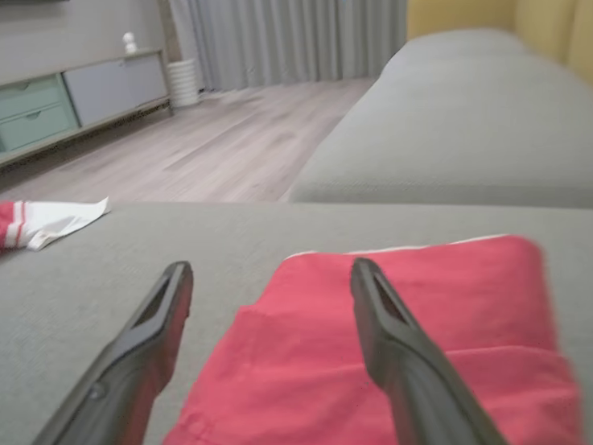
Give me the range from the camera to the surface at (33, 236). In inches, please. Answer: 16.5 in from the camera.
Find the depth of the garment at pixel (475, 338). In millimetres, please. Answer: I'd say 174 mm.
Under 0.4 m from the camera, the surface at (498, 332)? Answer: yes
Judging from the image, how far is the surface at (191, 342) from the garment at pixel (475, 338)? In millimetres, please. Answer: Just about 168 mm.
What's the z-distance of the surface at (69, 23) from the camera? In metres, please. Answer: The depth is 2.549 m.
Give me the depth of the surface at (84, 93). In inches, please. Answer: I'd say 89.3 in.
